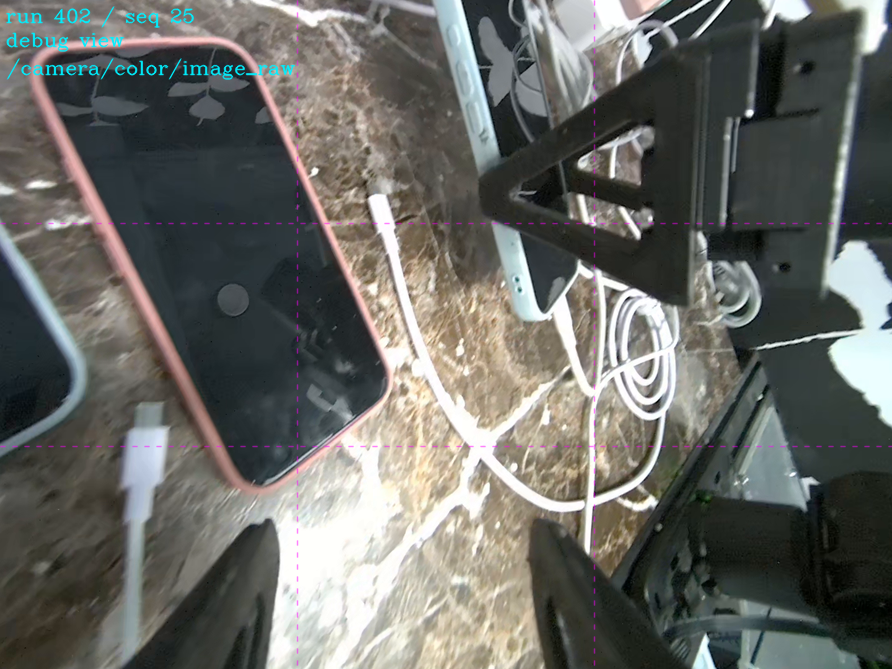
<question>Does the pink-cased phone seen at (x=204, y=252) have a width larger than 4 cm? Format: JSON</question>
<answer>{"result": true}</answer>
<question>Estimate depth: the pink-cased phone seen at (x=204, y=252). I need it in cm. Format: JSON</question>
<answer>{"result_cm": 14.6}</answer>
